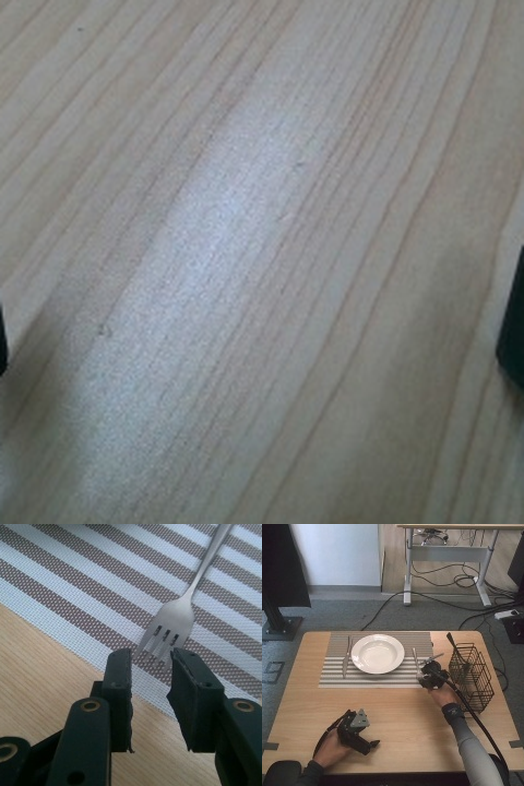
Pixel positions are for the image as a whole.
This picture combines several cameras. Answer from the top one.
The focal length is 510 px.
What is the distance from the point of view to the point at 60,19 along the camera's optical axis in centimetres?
13.6

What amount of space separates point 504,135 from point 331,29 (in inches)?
2.01

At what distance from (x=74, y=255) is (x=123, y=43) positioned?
2.44 inches

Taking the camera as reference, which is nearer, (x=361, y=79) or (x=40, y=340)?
(x=40, y=340)

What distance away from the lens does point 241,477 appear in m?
0.091

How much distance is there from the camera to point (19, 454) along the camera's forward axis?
0.295ft

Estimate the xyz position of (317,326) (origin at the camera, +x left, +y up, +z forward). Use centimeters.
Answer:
(-1.1, -1.3, 10.3)

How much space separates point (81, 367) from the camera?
9.7 centimetres

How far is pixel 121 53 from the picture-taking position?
0.430 feet

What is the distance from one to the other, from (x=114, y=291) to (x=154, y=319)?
1.1 centimetres

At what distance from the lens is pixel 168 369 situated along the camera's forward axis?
3.86 inches

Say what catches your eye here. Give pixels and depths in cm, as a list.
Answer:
- table (216,164): 11.8 cm

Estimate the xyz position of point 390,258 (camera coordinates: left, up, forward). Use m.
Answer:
(-0.027, 0.001, 0.110)

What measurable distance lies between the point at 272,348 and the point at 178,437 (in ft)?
0.081

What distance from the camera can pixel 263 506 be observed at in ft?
0.291

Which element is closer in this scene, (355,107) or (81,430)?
(81,430)

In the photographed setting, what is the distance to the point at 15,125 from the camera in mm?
121
